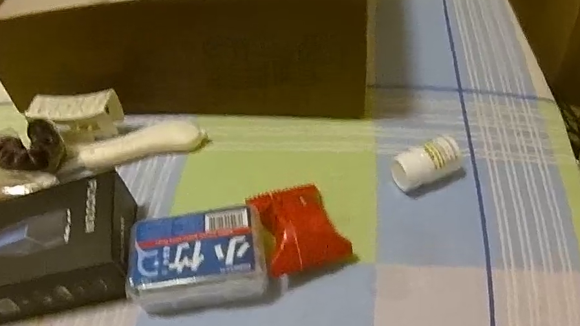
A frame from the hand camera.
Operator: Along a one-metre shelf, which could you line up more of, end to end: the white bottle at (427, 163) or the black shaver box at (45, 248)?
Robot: The white bottle
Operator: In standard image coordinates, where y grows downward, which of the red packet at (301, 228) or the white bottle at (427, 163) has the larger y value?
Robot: The red packet
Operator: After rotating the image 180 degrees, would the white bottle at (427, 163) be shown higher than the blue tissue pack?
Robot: No
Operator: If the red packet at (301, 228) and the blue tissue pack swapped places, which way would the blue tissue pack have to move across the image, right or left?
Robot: Right
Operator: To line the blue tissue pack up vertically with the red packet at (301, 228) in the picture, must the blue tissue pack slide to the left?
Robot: No
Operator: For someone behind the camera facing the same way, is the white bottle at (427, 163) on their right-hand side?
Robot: Yes
